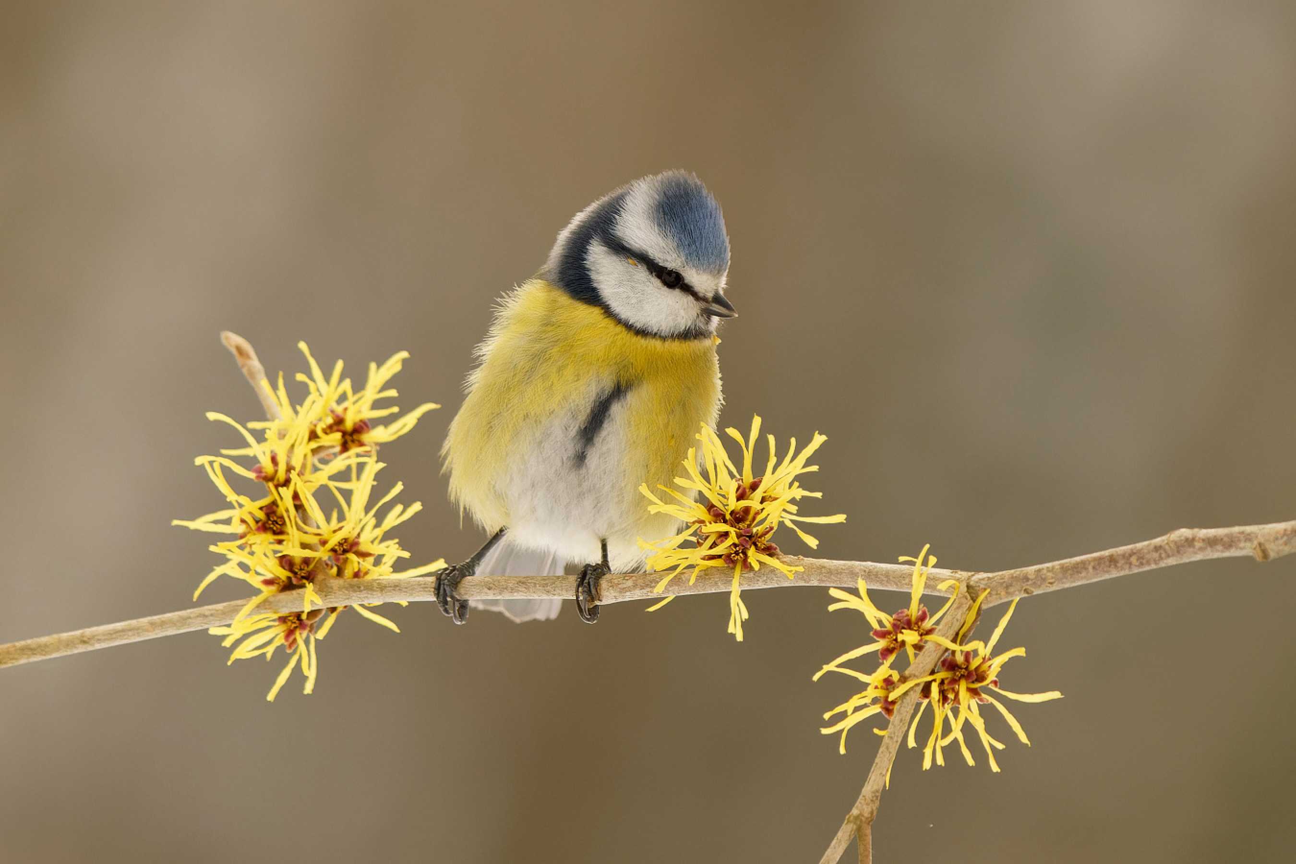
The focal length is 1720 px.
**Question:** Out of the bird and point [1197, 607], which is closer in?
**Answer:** The bird

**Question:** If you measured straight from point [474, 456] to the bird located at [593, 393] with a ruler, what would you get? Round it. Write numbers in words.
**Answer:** Three centimetres

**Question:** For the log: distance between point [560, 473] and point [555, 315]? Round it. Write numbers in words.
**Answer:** Three centimetres

